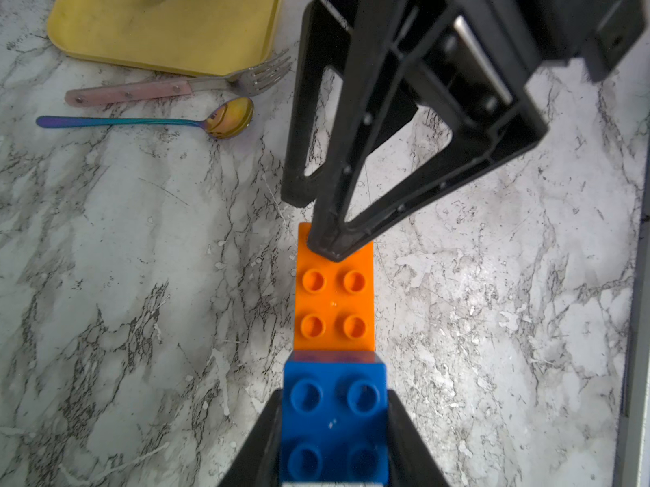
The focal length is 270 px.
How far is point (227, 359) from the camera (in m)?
0.213
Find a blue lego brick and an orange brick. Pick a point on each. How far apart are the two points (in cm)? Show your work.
Blue lego brick: pixel (335, 394), depth ~ 7.7 cm
Orange brick: pixel (335, 288), depth ~ 10.2 cm
Gap in the image plane ~ 2.5 cm
Depth gap = 10.2 - 7.7 = 2.5 cm
Total distance = sqrt(gap in the image plane**2 + depth gap**2) = sqrt(2.5**2 + 2.5**2) = 3.5 cm
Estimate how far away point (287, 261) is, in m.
0.230
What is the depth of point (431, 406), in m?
0.211
